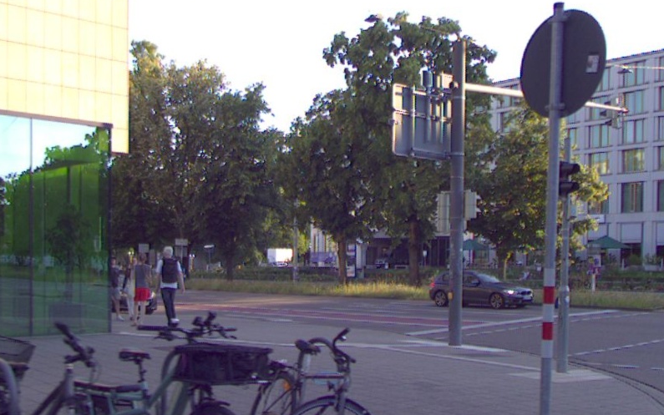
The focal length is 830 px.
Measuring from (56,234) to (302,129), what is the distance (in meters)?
39.6

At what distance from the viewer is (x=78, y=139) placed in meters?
15.2

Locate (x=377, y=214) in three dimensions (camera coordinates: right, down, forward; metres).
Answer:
(2.84, 0.44, 55.11)

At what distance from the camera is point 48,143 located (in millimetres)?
14786

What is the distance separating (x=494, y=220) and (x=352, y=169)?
35.8 ft

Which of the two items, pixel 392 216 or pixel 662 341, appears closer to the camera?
pixel 662 341

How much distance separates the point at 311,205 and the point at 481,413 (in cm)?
4818

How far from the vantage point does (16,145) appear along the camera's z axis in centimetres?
1441

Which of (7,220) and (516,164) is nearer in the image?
(7,220)

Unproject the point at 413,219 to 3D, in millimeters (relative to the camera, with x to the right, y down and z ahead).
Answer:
(4898, 732, 51996)

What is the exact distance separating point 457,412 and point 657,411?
235cm

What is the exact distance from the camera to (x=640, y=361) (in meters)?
14.6

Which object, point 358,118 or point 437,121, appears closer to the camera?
point 437,121

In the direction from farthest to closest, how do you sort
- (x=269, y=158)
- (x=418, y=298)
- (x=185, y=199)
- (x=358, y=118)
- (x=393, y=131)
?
(x=185, y=199)
(x=269, y=158)
(x=358, y=118)
(x=418, y=298)
(x=393, y=131)

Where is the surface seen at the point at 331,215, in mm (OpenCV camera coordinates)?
(-160, 593, 55596)

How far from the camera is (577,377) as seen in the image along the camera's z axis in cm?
1166

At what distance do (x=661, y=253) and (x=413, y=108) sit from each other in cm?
7081

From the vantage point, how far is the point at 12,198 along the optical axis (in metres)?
18.8

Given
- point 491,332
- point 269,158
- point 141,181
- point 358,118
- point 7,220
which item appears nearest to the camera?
point 7,220

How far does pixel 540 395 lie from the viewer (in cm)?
961

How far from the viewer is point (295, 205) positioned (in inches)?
2377

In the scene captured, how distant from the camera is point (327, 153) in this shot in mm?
54331

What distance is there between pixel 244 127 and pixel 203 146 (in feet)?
14.5
